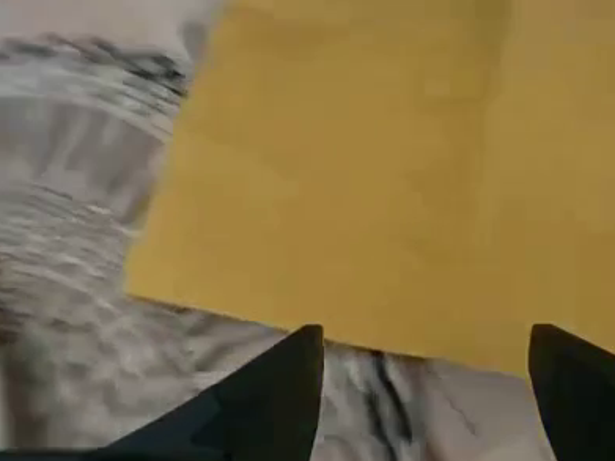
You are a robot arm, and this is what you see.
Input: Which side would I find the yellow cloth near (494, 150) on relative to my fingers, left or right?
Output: Right
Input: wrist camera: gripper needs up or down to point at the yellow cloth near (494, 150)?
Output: Up
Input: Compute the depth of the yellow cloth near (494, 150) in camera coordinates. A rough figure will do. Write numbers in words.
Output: Six inches
